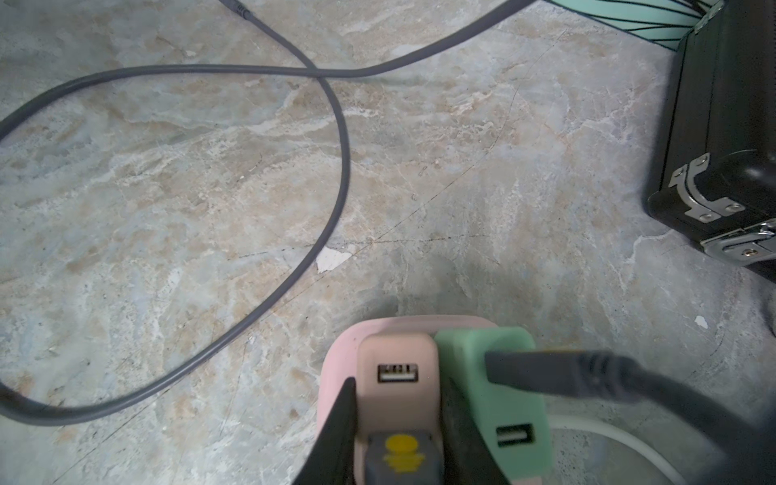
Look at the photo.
[INFO] claw tip to the USB port @ (392,372) distance: 1.2cm
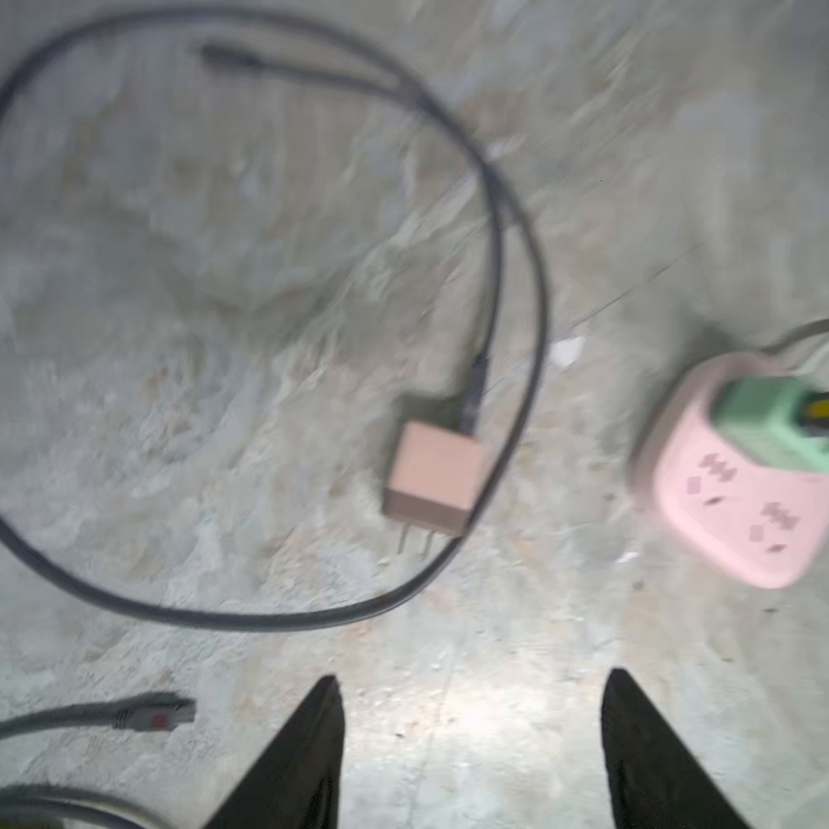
[INFO] claw tip to the pink power strip @ (756,516) distance: 20.3cm
